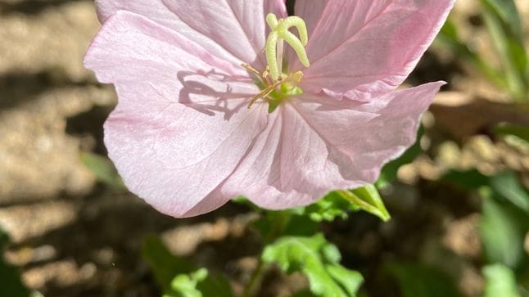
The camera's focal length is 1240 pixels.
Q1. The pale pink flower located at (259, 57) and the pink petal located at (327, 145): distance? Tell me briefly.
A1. approx 1.0 inches

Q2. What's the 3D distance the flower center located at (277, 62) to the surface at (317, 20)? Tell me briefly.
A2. roughly 0.3 inches

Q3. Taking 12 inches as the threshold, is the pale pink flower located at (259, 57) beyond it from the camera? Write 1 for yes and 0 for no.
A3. 0

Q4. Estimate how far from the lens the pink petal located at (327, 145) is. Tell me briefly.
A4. Looks like 6.5 inches.

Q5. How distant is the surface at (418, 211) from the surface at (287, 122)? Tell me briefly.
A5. Around 3.9 inches, point to point.

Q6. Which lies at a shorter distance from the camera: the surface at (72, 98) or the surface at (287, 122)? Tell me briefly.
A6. Closer: the surface at (287, 122)

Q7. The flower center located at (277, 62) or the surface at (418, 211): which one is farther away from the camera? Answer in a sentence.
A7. I think the surface at (418, 211).

